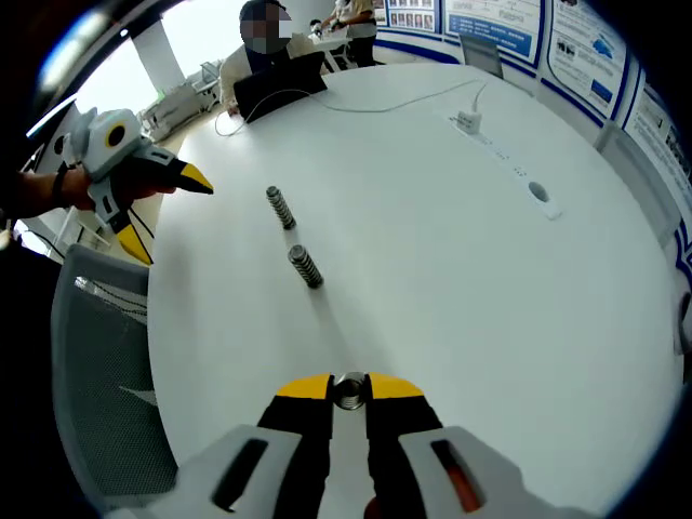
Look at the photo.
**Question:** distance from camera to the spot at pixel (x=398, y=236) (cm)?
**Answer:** 22.7

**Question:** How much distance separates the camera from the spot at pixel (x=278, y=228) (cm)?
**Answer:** 25.0

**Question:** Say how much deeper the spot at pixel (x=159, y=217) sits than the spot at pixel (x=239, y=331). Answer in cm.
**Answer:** 10.8

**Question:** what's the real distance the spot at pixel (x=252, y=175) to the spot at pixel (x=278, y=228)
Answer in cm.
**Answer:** 13.2

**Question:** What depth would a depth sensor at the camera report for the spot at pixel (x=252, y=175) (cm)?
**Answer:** 30.7

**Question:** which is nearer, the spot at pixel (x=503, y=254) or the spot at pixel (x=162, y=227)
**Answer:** spot at pixel (x=503, y=254)

